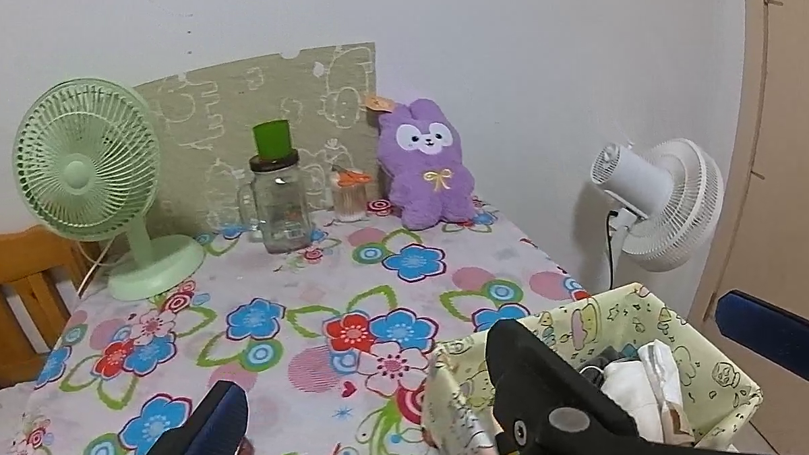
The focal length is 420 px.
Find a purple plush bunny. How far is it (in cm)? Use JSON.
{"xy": [418, 139], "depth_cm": 61.9}
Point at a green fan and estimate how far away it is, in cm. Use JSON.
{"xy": [85, 157], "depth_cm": 36.1}
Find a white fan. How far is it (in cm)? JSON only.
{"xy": [669, 187], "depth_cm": 67.8}
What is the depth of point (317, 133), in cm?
66.0
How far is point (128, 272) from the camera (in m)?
0.536
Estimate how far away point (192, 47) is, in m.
0.525
